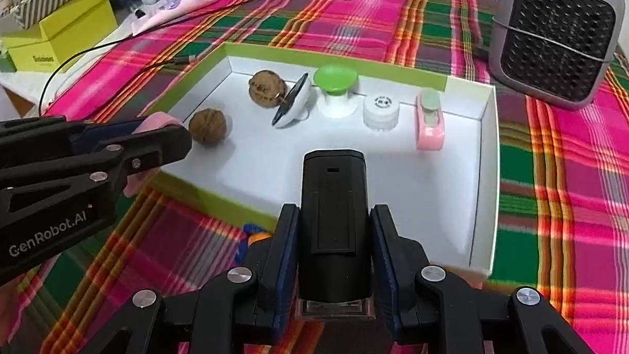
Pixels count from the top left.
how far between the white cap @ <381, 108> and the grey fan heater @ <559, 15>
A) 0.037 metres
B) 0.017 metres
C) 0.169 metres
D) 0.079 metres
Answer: C
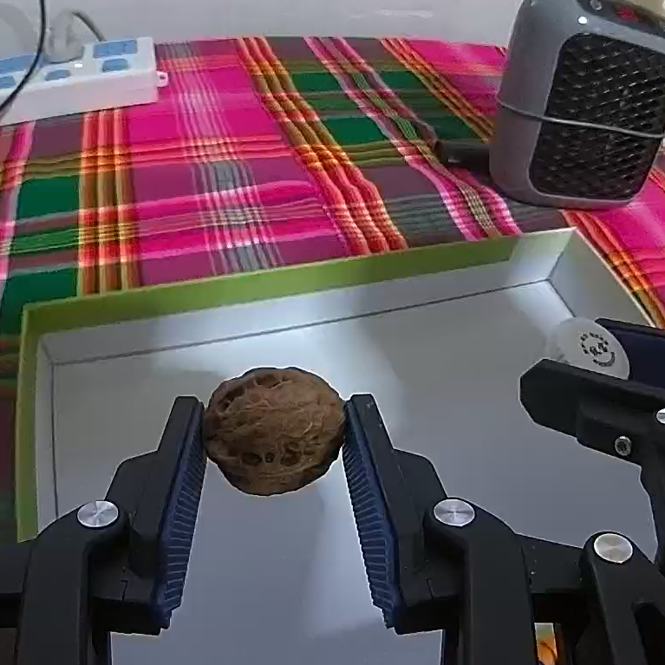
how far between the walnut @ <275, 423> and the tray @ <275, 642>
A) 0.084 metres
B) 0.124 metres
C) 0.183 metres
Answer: A
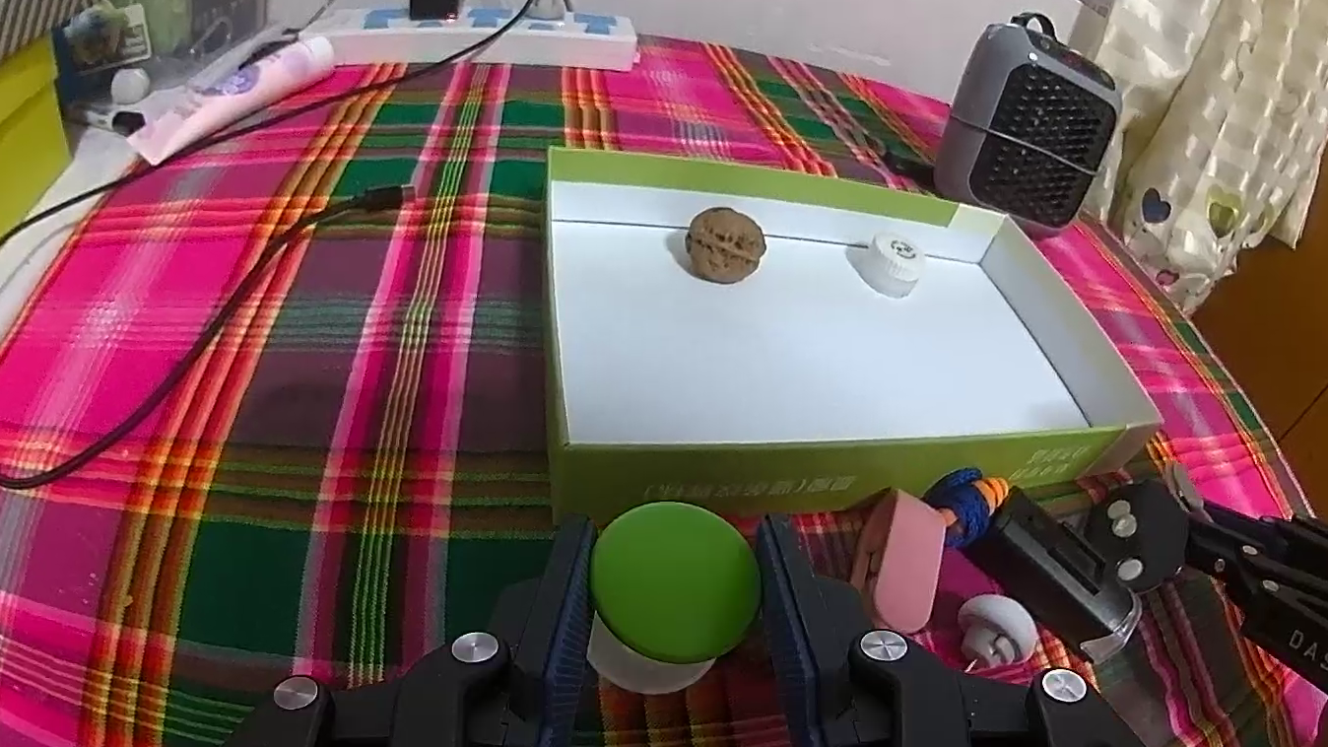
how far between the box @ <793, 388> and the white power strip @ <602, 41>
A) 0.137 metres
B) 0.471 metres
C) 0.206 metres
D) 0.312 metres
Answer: D
